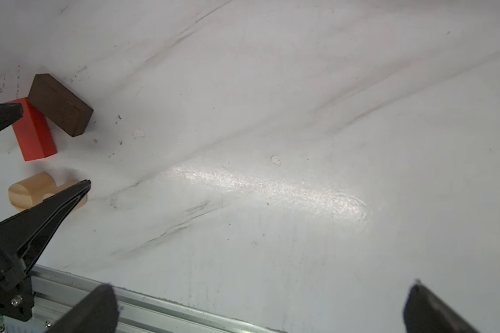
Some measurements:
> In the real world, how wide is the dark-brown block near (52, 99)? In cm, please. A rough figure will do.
The physical width of the dark-brown block near (52, 99) comes out to 3 centimetres.
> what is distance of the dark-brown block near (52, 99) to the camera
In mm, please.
Relative to the camera, the dark-brown block near (52, 99) sits at a depth of 289 millimetres.
